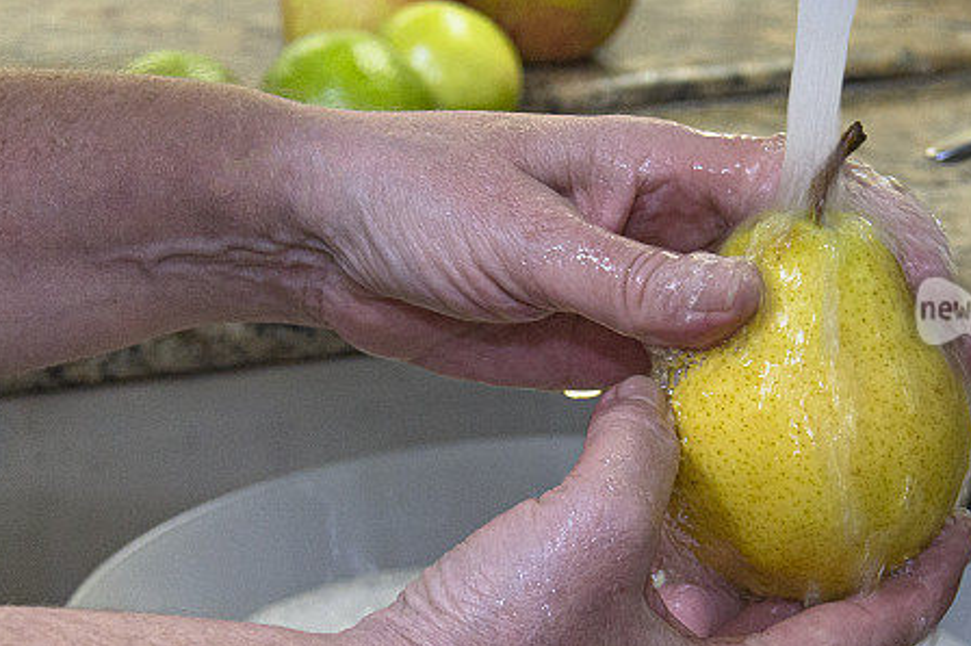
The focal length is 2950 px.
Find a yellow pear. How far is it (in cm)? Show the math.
Position in the image: (820, 417)
Endpoints: (803, 599), (842, 213)
Apparent size = sqrt((842 - 803)^2 + (599 - 213)^2) = 388 px
Physical size: about 9.5 cm
Depth = focal length * physical size / apparent size = 2950 * 9.5 / 388 = 72.2 cm
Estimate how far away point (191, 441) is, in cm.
101.5
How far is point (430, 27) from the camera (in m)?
1.04
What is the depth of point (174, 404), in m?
1.01
